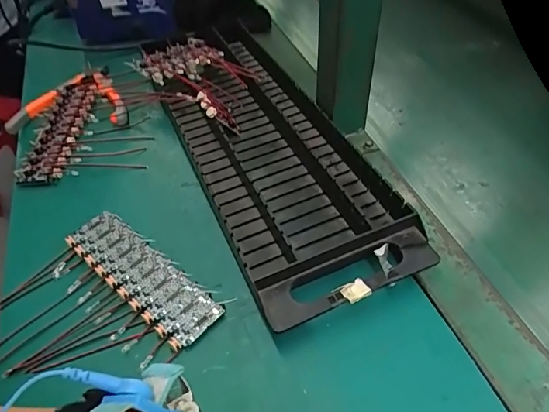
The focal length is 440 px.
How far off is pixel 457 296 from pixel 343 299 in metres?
0.088

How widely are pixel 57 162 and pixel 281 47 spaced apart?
1.041 feet

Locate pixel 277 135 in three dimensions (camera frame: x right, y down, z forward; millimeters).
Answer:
(3, -72, 449)

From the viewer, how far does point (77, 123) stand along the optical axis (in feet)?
1.603

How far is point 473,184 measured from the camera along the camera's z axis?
41.0 centimetres

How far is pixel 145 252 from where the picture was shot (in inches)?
14.15

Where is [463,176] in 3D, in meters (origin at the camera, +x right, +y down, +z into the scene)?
(0.180, -0.028, 0.416)

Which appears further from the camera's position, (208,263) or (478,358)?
(208,263)

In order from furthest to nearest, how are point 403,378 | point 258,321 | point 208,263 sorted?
point 208,263, point 258,321, point 403,378

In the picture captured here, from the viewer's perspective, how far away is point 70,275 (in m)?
0.363

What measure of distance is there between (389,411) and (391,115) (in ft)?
1.040

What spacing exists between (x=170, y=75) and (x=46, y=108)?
15.9 centimetres

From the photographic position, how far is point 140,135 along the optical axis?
0.476 metres

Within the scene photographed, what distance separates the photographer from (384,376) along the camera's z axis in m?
0.273

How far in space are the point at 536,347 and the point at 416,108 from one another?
0.293 meters

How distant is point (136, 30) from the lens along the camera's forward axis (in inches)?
24.36

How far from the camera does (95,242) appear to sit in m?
0.373

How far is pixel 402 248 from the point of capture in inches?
12.86

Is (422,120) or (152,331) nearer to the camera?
(152,331)

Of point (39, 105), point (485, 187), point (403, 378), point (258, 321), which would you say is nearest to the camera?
point (403, 378)

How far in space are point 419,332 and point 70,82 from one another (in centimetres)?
49.8

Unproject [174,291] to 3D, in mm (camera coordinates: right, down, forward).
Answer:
(-76, 65, 332)
